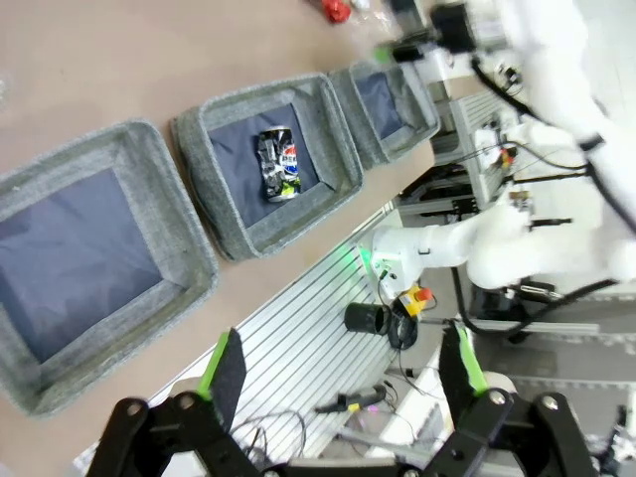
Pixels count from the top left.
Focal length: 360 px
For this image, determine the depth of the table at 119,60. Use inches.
15.3 inches
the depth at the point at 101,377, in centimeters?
30.0 centimeters
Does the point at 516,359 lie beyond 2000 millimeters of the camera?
yes
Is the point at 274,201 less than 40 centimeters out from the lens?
no
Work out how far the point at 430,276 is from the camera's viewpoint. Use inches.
111.7 inches
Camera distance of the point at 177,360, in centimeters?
44.9 centimeters
